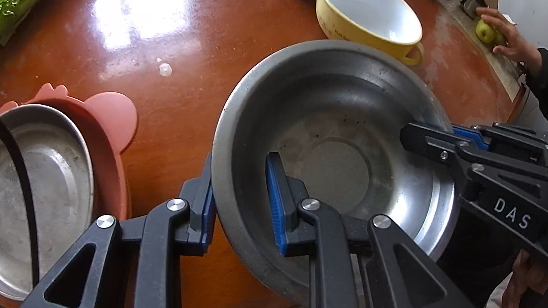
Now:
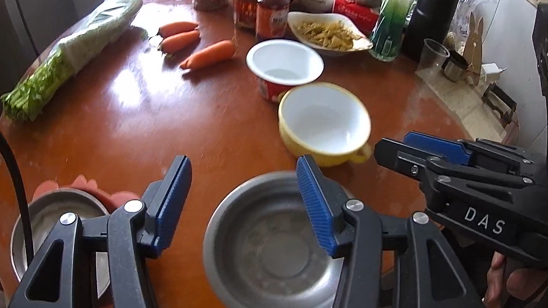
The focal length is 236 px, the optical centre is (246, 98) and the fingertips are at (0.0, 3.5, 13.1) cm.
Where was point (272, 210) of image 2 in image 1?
[314, 104]
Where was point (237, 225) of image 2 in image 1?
[267, 123]
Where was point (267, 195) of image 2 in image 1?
[308, 76]
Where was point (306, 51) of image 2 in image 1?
out of view
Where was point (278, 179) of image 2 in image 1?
[324, 51]
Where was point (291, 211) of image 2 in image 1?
[340, 107]
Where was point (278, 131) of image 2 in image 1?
[314, 17]
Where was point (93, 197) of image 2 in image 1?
[61, 110]
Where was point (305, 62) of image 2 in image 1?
out of view
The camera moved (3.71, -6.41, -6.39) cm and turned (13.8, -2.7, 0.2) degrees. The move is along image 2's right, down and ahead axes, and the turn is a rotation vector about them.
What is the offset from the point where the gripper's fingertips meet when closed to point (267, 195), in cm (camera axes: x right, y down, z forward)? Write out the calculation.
Match in image 1: (308, 76)
Lens distortion: small
With the camera's turn undone = (308, 76) rotated by (-13.8, 2.7, -0.2) degrees = (321, 133)
Shift in y = 133 - 195 = -62 px
Pixels from centre = 133 - 98 = 35 px
Depth = (focal length * move down - pixels from centre * move ahead) / shift = (236 * (-6.41) - 35 * (-6.39)) / (-62) = (-1512.76 - (-223.65)) / (-62) = -1289.11 / (-62) = 20.8 cm
Right of the camera ~ 2.0 cm
Down from the camera ~ 9.1 cm
From the fingertips = (right, down, depth) - fingertips = (2.0, 9.1, 20.8) - (0.0, 3.5, 13.1) = (2.0, 5.6, 7.7) cm
Between the fingers? no
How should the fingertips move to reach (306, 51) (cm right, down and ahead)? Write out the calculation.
Match in image 1: out of view, so can't triangulate
Depth ~ 35.6 cm
Right of the camera ~ 9.4 cm
Down from the camera ~ -7.4 cm
From the fingertips = (right, down, depth) - fingertips = (9.4, -7.4, 35.6) - (0.0, 3.5, 13.1) = (9.4, -10.9, 22.5) cm
Between the fingers? no
